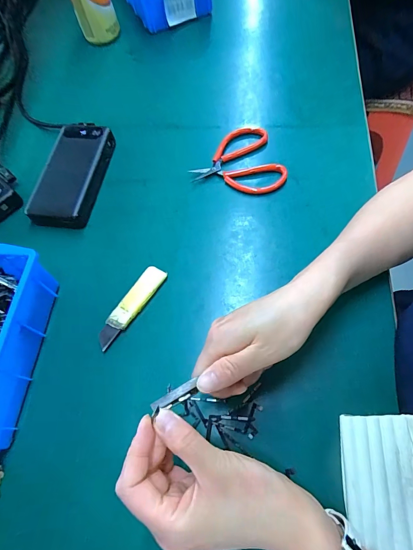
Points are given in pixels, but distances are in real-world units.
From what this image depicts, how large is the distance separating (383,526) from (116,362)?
282 mm

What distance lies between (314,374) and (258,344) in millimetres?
113

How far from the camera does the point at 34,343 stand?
344mm

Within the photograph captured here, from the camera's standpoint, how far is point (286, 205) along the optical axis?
0.410m

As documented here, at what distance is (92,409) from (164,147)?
362mm

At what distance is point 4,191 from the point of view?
1.443 feet

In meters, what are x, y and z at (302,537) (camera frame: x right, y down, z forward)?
(0.061, 0.166, 0.189)

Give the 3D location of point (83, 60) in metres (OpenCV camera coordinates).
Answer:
(-0.215, -0.377, 0.616)

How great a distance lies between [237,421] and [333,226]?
0.818 feet

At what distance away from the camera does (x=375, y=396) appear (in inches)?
11.42

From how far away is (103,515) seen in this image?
0.921 feet

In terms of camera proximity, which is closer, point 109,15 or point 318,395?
point 318,395

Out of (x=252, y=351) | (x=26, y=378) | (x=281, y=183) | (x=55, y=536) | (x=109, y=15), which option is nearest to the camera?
(x=252, y=351)

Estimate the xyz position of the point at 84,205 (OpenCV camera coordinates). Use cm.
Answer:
(-15.9, -8.9, 44.1)

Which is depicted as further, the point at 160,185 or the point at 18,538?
the point at 160,185

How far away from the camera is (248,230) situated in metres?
0.401

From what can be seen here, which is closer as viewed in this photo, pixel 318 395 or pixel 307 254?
pixel 318 395

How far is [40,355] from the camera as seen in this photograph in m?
0.353

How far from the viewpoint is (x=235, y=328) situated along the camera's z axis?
243 millimetres

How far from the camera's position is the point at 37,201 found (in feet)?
1.377

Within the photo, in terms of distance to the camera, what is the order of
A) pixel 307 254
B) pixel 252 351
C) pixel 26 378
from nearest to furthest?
pixel 252 351 → pixel 26 378 → pixel 307 254

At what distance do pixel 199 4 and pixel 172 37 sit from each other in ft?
0.238

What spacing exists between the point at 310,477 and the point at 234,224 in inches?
11.22
